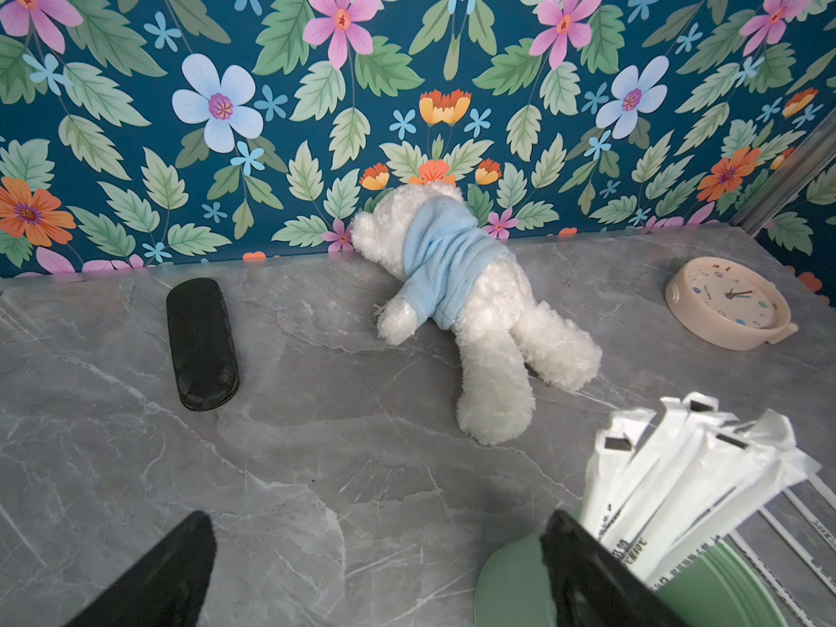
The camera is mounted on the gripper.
> With the fluffy white bear located at x=471, y=303 as the goal, is the required motion of the oblong black case located at x=202, y=344 to the left or to the right in the image?
right
> The wrappers located at x=667, y=490 to the right of the gripper? (yes/no)
yes
> Moving the gripper 600 millimetres ahead, are its fingertips carried past the fluffy white bear located at x=471, y=303? (yes/no)
yes
> i need to know: does the wrappers located at x=667, y=490 go farther from the camera or closer to the camera when it's moved to the fluffy white bear located at x=471, y=303?
farther
> Depth check: is the wrappers located at x=667, y=490 closer to or farther from the camera than the oblong black case located at x=202, y=344 is? Answer closer or farther.
closer
> Is the oblong black case located at x=202, y=344 located up or down from the wrappers located at x=667, y=490, as seen in the picture?
up
> Which way in the image, up or down, should the robot move the fluffy white bear located at x=471, y=303 to put it at the wrappers located at x=667, y=490?
down
